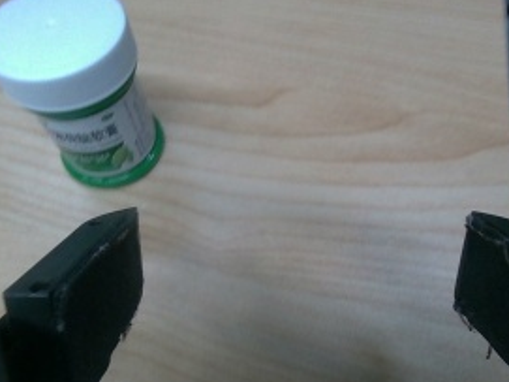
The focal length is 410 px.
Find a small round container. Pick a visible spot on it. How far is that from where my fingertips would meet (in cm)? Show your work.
Where the fingertips would meet: at (290, 238), depth ≈ 11.2 cm
Small round container: at (55, 42), depth ≈ 10.9 cm
Forward = object depth - fingertip depth = 10.9 - 11.2 = -0.3 cm
Right of the fingertips ≈ -6.4 cm
Down from the fingertips ≈ -5.3 cm
Straight-line distance = √(forward² + right² + down²) = √((-0.3)² + (-6.4)² + (-5.3)²) = 8.3 cm
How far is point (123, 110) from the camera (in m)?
0.128
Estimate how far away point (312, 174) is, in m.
0.155
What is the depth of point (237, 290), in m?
0.134
